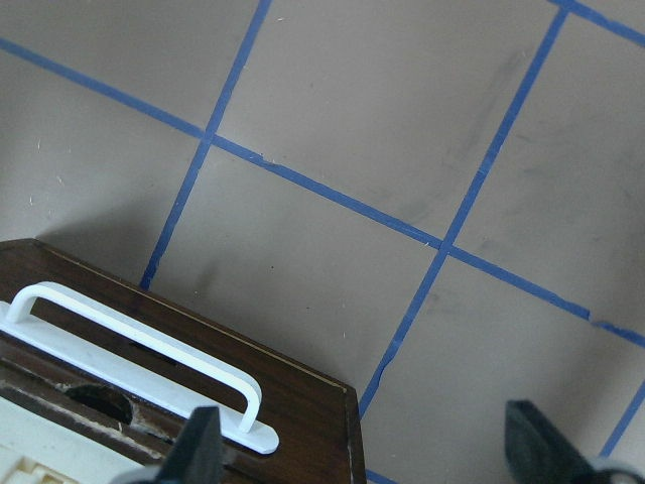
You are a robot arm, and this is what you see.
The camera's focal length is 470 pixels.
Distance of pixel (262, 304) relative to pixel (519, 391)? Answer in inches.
10.3 in
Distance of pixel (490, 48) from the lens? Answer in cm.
41.2 cm
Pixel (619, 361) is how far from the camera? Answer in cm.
44.6 cm
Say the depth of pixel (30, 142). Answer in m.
0.436 m
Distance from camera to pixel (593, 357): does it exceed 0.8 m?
No
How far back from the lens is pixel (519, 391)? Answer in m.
0.453 m
